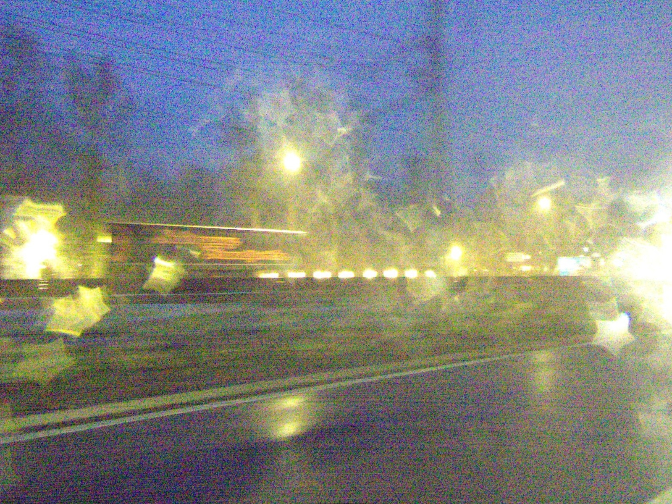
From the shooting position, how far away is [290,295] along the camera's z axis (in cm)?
1029

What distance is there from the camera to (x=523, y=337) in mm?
7632

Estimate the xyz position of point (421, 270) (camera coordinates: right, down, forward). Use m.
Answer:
(2.61, 0.53, 12.44)

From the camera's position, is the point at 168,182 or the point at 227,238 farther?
the point at 168,182

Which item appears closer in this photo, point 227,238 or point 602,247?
point 227,238

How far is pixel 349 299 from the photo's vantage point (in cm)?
1037

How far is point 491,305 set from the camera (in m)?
10.3

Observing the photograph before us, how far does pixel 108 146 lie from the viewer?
32095 millimetres

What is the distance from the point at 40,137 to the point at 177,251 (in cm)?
1905

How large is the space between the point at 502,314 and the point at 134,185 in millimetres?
33175

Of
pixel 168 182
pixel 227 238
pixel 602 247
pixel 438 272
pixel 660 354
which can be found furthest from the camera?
pixel 168 182

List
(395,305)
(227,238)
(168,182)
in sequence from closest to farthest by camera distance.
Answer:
(395,305)
(227,238)
(168,182)

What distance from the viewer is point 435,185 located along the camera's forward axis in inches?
482

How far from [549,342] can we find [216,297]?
284 inches

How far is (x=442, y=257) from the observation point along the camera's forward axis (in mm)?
12309

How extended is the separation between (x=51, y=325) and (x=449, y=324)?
265 inches

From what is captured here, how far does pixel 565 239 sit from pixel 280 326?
121ft

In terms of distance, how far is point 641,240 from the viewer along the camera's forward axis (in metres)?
32.0

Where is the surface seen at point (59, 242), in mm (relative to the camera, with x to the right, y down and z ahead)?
(-20950, -680, 31896)

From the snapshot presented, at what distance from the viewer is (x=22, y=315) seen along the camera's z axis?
717 centimetres

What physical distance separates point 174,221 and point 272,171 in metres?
13.0

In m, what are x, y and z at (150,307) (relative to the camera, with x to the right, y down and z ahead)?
(-3.47, 1.00, 7.86)
